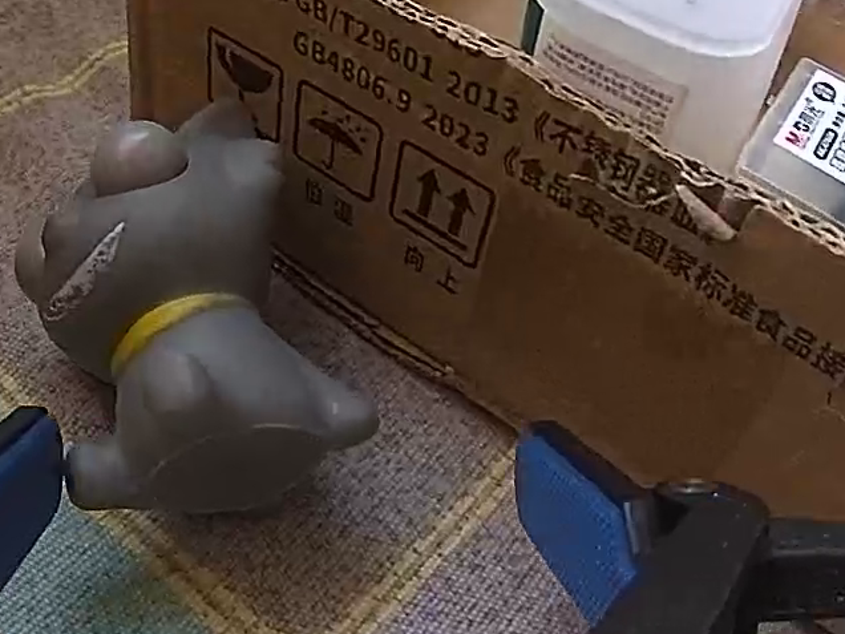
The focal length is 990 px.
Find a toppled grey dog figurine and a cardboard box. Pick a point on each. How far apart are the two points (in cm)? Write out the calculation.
Toppled grey dog figurine: pixel (150, 271), depth ≈ 16.3 cm
Cardboard box: pixel (468, 210), depth ≈ 17.2 cm
Gap across the image ≈ 5.5 cm
Depth gap = 17.2 - 16.3 = 0.9 cm
Distance = √(gap across the image² + depth gap²) = √(5.5² + 0.9²) = 5.6 cm
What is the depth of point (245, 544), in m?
0.175
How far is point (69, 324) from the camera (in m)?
0.170
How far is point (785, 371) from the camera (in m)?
0.139
